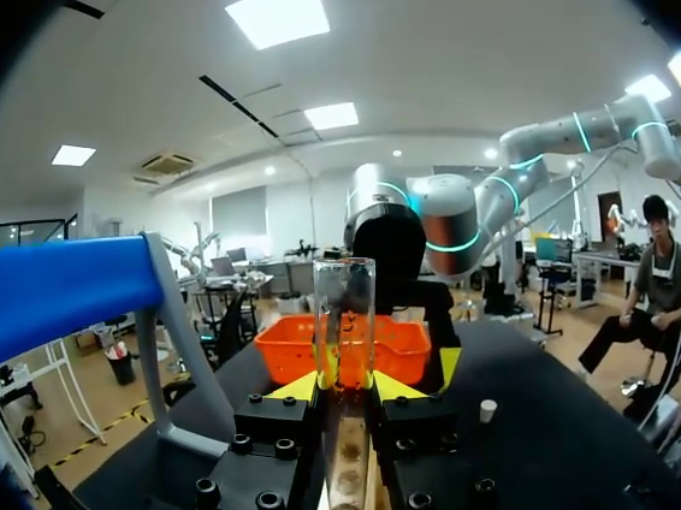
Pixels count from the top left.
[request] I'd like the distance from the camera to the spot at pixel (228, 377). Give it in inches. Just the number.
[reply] 16.9
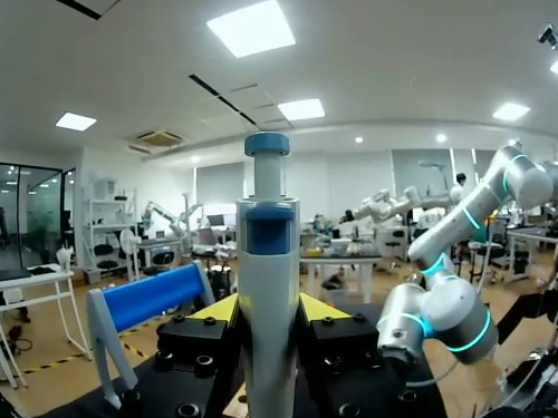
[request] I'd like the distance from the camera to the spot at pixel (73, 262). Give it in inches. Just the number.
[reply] 139.8
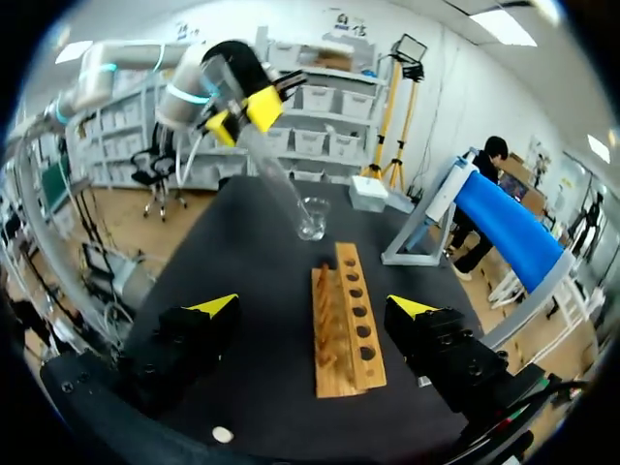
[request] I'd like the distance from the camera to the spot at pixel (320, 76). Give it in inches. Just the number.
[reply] 67.9
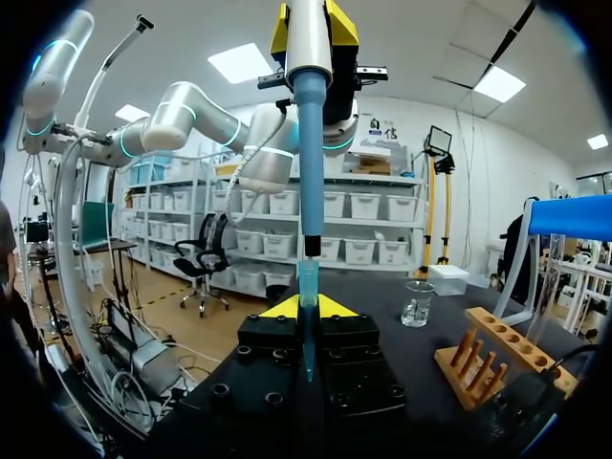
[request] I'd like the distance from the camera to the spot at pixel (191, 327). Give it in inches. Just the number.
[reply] 51.1
